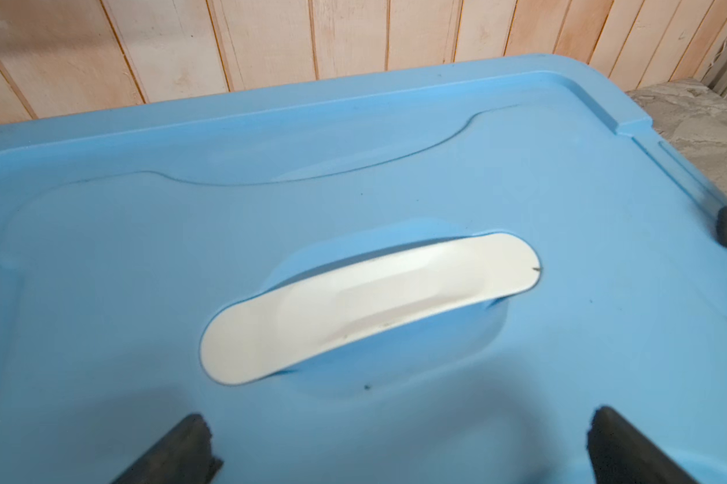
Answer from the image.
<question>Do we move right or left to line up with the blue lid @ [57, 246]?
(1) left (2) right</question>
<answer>(1)</answer>
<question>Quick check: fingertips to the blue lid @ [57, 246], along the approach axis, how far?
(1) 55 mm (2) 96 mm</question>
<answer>(1)</answer>
